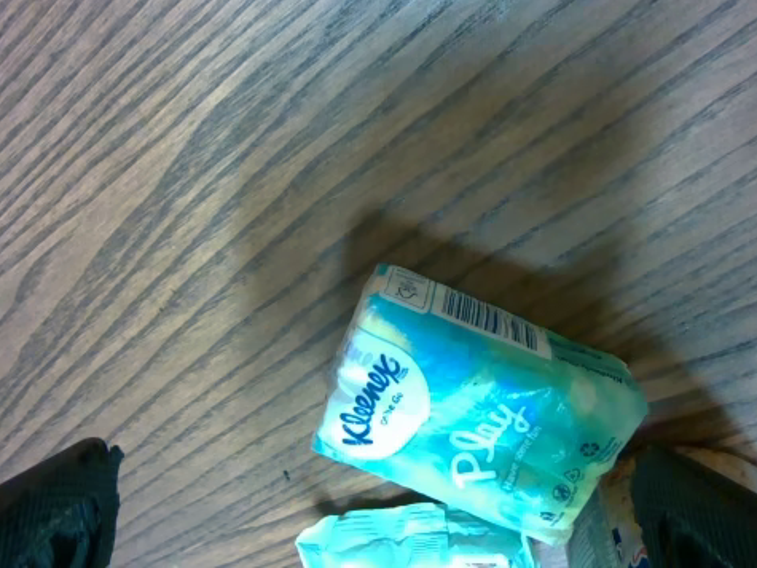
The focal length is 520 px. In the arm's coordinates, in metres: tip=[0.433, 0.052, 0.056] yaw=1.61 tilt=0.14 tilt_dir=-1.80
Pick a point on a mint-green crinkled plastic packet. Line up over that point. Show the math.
Mint-green crinkled plastic packet: pixel (482, 410)
Spot straight below the gripper: (404, 380)
Error right in the picture ≈ 0.019 m
Error up in the picture ≈ -0.006 m
Picture right, in the arm's axes = (cos(yaw), sin(yaw)) = (cos(1.61), sin(1.61)) = (-0.039, 0.999)
Picture up, in the arm's axes = (-sin(yaw), cos(yaw)) = (-0.999, -0.039)
Move = error right · picture right + error up · picture up = 0.019 · (-0.039, 0.999) + (-0.006) · (-0.999, -0.039) = (0.005, 0.019) m
New position = tip + move = (0.433, 0.052) + (0.005, 0.019) = (0.438, 0.071) m
Length of the move = √(0.005² + 0.019²) = 0.01965 m
Lined up already (within 0.02 m)? 0.01965 < 0.02, so yes
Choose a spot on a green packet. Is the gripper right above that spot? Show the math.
Green packet: pixel (426, 535)
Spot straight below the gripper: (404, 380)
Error right in the picture ≈ 0.006 m
Error up in the picture ≈ -0.084 m
Picture right, in the arm's axes = (cos(yaw), sin(yaw)) = (cos(1.61), sin(1.61)) = (-0.039, 0.999)
Picture up, in the arm's axes = (-sin(yaw), cos(yaw)) = (-0.999, -0.039)
Move = error right · picture right + error up · picture up = 0.006 · (-0.039, 0.999) + (-0.084) · (-0.999, -0.039) = (0.084, 0.009) m
New position = tip + move = (0.433, 0.052) + (0.084, 0.009) = (0.517, 0.061) m
Length of the move = √(0.084² + 0.009²) = 0.084 m
Lined up (within 0.02 m)? 0.084 ≥ 0.02, so no
